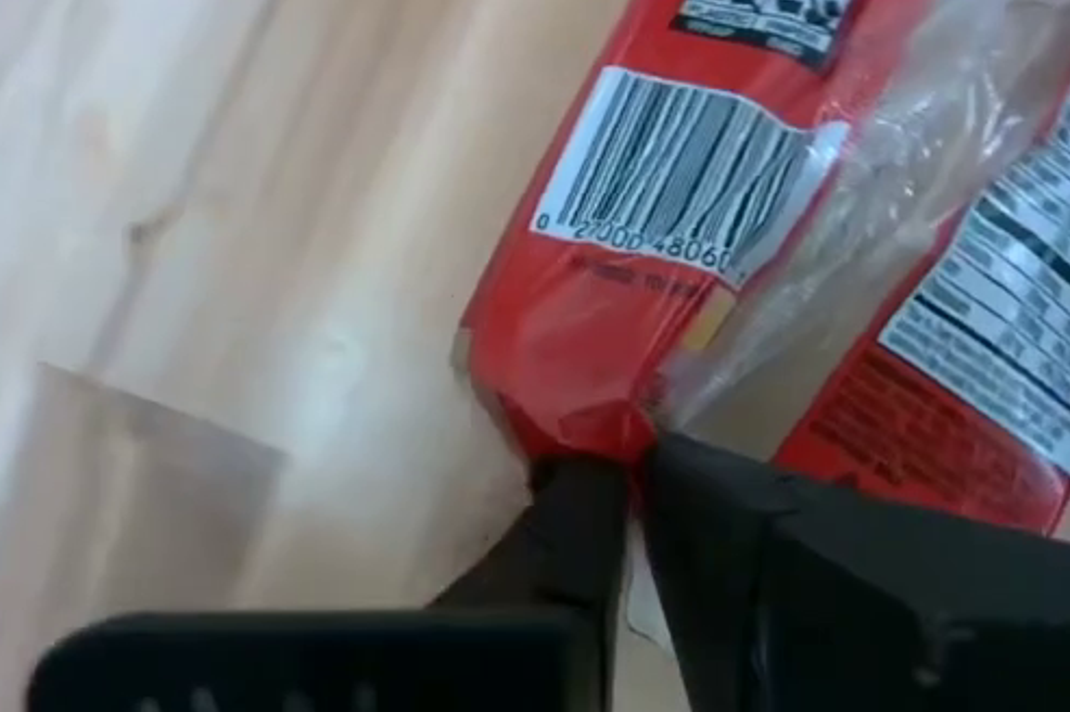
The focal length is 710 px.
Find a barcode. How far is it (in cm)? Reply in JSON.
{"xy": [684, 181], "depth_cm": 10.6}
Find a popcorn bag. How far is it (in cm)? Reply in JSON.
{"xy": [767, 285], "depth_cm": 10.7}
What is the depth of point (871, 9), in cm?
10.9
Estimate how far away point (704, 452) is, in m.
0.09
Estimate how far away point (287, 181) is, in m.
0.11
